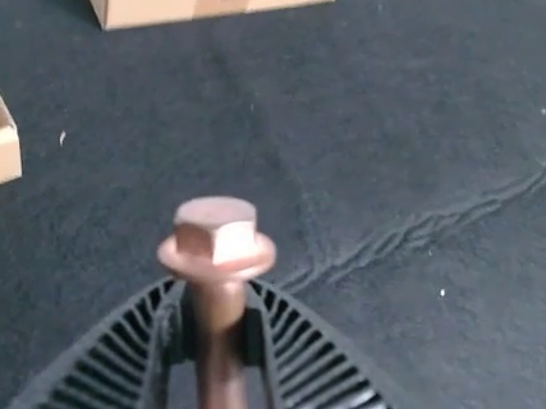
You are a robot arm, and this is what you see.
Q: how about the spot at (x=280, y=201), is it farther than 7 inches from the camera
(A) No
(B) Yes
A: B
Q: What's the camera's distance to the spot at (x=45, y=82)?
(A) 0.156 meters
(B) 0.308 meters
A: B
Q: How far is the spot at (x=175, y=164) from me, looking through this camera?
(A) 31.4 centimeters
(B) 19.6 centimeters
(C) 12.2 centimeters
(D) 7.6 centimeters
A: A
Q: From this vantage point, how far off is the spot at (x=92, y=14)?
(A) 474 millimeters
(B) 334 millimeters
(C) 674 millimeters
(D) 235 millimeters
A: B
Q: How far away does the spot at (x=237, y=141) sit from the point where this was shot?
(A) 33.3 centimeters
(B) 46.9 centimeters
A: A
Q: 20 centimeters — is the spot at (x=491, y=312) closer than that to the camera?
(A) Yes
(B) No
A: B
